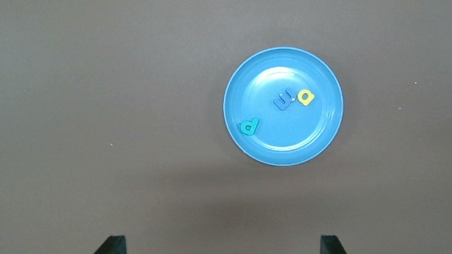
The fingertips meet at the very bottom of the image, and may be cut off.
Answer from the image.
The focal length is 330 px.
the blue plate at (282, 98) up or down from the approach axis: up
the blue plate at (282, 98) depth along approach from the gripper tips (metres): 0.399
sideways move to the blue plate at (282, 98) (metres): right 0.073
